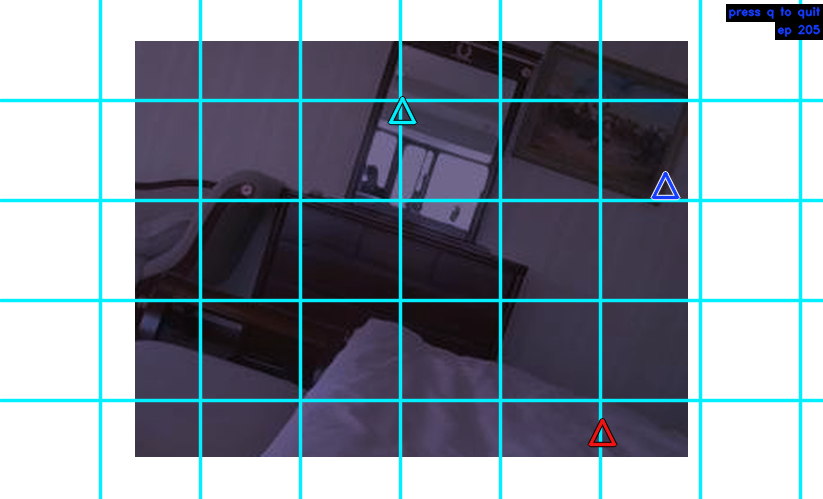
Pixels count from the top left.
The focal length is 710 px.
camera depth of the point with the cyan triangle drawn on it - 357 centimeters.
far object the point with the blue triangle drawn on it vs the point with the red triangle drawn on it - The point with the blue triangle drawn on it.
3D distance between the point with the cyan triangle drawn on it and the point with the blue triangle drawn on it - 138 centimeters.
